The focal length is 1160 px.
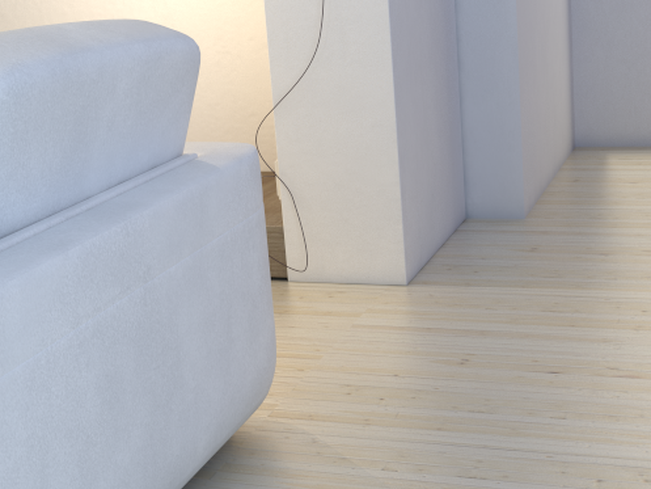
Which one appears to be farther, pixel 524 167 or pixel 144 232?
pixel 524 167

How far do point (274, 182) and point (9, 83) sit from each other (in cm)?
226

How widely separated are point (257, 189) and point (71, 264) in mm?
657

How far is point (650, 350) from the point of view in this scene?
2610 mm

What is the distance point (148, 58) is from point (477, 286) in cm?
146

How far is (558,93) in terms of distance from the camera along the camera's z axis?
4.40 meters

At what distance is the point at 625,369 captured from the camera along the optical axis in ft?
8.27

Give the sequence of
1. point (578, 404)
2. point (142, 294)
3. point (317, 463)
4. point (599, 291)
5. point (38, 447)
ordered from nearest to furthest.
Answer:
point (38, 447) < point (142, 294) < point (317, 463) < point (578, 404) < point (599, 291)

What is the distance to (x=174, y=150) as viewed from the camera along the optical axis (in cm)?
216

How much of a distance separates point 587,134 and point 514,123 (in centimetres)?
120

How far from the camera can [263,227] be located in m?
2.26

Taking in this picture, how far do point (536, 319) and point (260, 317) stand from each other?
2.95ft

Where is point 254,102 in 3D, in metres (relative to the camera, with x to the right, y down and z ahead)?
(-0.24, -0.49, 3.97)

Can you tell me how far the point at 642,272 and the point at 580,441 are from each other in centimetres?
107

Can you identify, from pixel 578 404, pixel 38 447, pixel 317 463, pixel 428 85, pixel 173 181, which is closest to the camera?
pixel 38 447

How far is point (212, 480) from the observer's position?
2.16 metres

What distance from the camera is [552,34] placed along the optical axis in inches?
167

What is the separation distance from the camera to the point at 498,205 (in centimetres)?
380

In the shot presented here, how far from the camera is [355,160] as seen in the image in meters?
3.14

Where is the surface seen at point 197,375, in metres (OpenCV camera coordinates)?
(-0.22, 0.22, 1.98)

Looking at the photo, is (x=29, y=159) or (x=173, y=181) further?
(x=173, y=181)

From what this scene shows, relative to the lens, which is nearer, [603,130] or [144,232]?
[144,232]

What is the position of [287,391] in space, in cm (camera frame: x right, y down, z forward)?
(-8, 32, 254)
